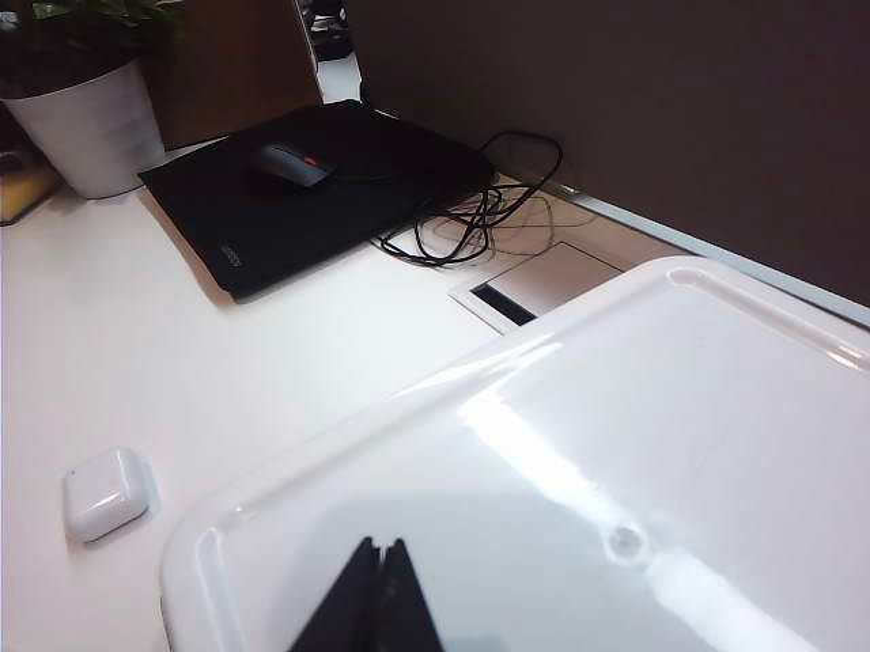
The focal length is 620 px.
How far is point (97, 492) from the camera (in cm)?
35.2
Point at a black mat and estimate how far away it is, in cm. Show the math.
Position in the image: (328, 184)
Endpoints: (187, 240), (426, 131)
Apparent span = sqrt((426 - 187)^2 + (240 - 131)^2) = 263 px
Actual span ≈ 27.7 cm
Distance = focal length * actual span / apparent span = 620 * 27.7 / 263 = 65.3 cm
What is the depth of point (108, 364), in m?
0.485
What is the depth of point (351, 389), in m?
0.413
